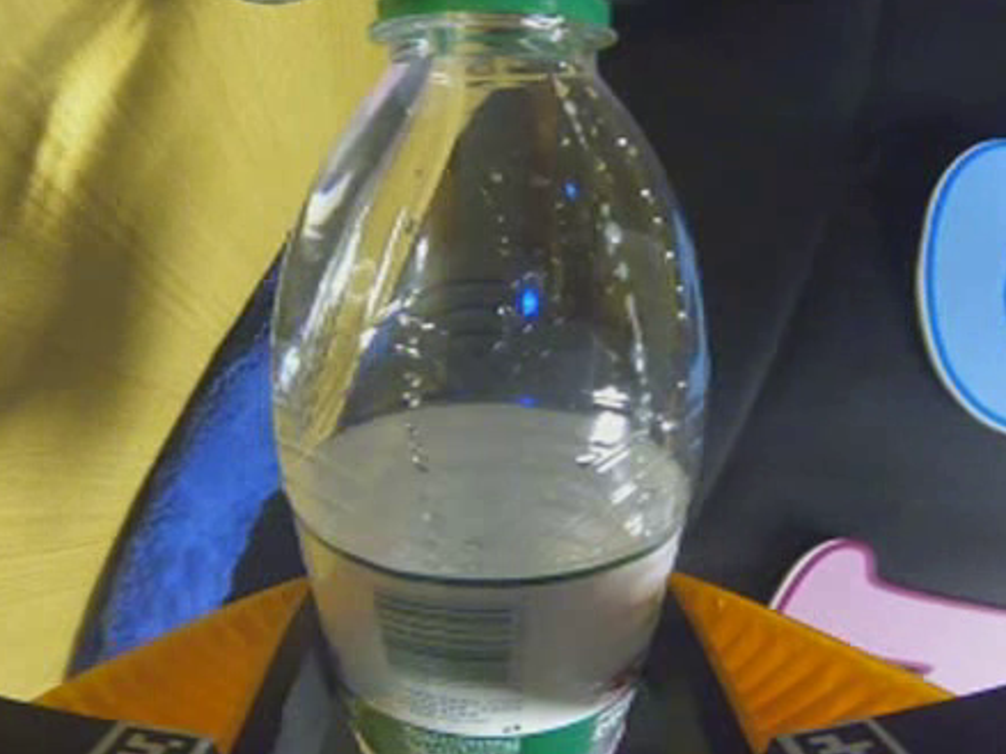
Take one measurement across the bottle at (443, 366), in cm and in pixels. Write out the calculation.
Real span ≈ 6.0 cm
Opposite edges: (273, 366), (706, 366)
Apparent span = 706 - 273 = 433 px
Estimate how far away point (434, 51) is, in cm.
9.4
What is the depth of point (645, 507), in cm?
10.1
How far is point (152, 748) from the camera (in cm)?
7.5
